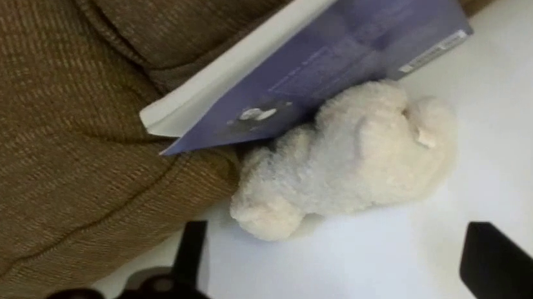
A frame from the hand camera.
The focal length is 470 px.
In the real world, how long is the white plush toy @ <344, 153>? 169mm
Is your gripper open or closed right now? Your question is about my gripper, and it is open.
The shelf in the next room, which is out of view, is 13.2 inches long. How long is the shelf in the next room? The shelf in the next room is 13.2 inches long.
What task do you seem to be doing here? Picking up a stuffed toy
how wide is the white plush toy @ <344, 153>, more than 200mm? (yes/no) no
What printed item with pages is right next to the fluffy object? Book
